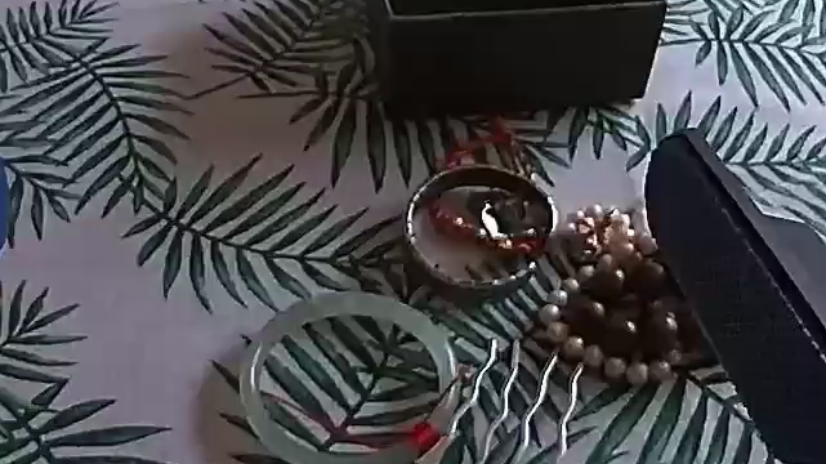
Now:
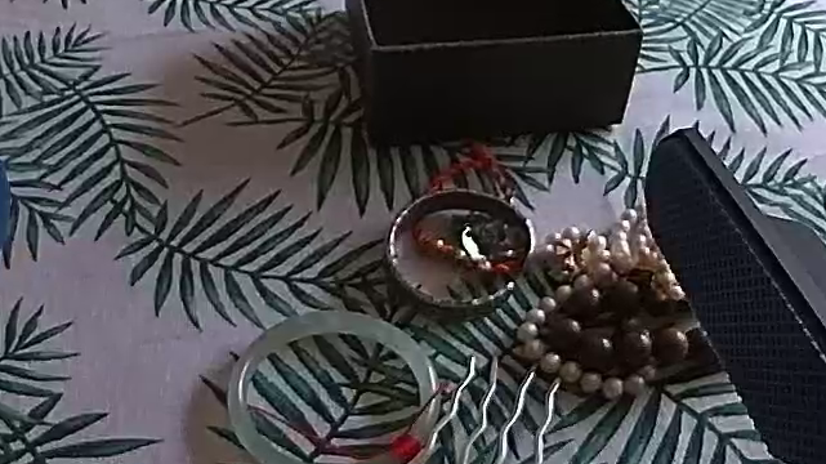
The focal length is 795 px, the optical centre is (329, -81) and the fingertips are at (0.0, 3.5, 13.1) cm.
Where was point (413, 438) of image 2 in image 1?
[432, 426]
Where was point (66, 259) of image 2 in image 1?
[72, 238]
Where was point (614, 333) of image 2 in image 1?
[638, 315]
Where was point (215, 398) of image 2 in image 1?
[227, 384]
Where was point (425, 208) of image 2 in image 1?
[443, 184]
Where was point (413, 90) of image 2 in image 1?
[430, 62]
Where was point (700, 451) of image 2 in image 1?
[726, 439]
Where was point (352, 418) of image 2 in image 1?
[369, 404]
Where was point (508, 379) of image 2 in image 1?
[530, 363]
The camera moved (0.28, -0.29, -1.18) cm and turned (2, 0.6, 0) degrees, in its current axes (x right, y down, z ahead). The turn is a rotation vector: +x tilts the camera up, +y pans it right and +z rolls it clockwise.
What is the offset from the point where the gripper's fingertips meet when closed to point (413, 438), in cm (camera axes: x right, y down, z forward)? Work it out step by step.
Match in image 1: (432, 426)
Lens distortion: too large to triangulate
Depth ≈ 21.3 cm
Right of the camera ≈ 2.7 cm
Down from the camera ≈ 16.6 cm
Offset = (right, down, depth) − fingertips = (2.7, 16.6, 21.3) − (0.0, 3.5, 13.1) = (2.7, 13.1, 8.2) cm
Is that point where the fingertips would close? no
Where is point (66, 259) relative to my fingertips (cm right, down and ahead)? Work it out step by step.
Match in image 1: (72, 238)
Lens distortion: too large to triangulate
Depth ≈ 29.1 cm
Right of the camera ≈ -10.8 cm
Down from the camera ≈ 13.9 cm
Offset = (right, down, depth) − fingertips = (-10.8, 13.9, 29.1) − (0.0, 3.5, 13.1) = (-10.8, 10.4, 16.0) cm
Is that point where the fingertips would close? no
